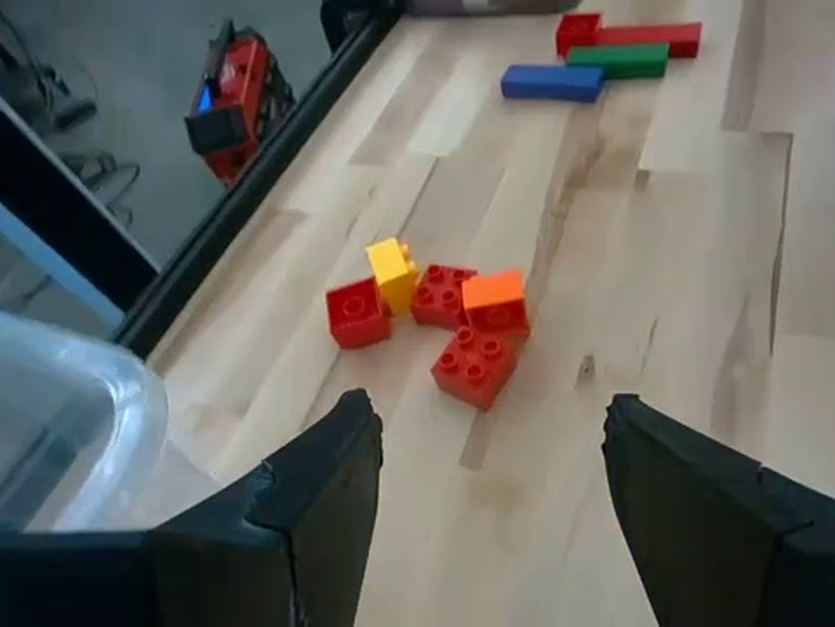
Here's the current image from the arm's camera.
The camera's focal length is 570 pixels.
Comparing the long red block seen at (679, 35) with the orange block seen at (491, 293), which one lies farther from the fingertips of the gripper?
long red block

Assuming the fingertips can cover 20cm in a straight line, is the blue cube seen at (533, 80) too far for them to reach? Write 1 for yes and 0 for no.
1

